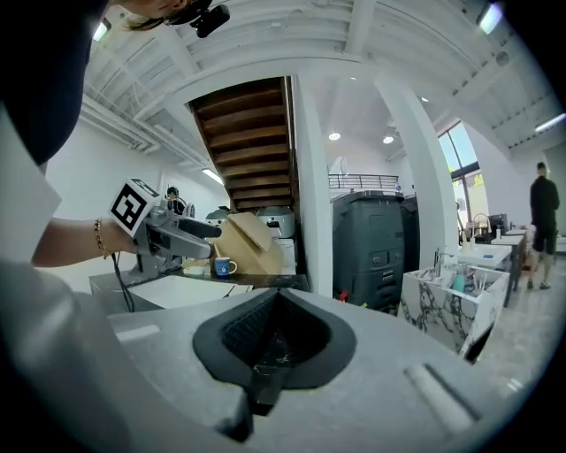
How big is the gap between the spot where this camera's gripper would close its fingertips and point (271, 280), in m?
0.511

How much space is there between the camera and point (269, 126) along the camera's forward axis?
1.582 metres

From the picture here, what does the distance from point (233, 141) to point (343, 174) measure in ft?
17.910

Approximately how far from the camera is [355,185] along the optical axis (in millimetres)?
5663

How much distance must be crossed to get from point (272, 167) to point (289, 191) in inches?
22.10

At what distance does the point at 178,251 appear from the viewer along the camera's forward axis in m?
0.166

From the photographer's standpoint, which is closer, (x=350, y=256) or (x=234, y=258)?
(x=234, y=258)

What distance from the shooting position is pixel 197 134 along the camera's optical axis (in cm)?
167.2

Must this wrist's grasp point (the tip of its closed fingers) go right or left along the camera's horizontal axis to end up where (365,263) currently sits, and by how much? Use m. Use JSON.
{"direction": "right", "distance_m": 0.584}

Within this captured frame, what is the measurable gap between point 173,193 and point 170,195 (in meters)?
0.085

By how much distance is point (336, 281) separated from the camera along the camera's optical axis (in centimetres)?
100.7

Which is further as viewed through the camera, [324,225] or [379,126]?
[379,126]

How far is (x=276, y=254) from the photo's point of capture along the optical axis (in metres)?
0.895

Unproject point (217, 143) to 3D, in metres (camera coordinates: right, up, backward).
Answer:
(-0.951, 1.185, -1.671)

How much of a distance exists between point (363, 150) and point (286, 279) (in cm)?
707.3

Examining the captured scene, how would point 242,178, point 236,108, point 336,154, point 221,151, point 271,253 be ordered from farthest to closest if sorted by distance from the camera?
point 336,154 → point 242,178 → point 221,151 → point 236,108 → point 271,253

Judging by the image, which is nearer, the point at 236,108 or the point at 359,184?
the point at 236,108

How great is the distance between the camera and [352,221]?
0.896 meters

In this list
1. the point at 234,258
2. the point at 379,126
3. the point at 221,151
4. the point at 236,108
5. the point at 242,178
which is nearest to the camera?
the point at 234,258

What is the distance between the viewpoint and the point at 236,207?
8.944ft

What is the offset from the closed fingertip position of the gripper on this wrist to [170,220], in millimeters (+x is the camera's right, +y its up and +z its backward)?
(-192, 60, -91)

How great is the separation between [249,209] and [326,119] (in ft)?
14.732

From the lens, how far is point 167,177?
220.6 centimetres

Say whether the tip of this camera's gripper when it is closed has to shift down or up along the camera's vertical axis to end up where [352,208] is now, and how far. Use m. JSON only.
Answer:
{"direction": "up", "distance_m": 0.169}

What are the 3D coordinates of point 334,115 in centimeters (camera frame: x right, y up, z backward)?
(190.1, 394.2, -384.7)

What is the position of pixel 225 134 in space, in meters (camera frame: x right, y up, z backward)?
(-0.832, 1.311, -1.652)

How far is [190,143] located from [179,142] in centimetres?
26.7
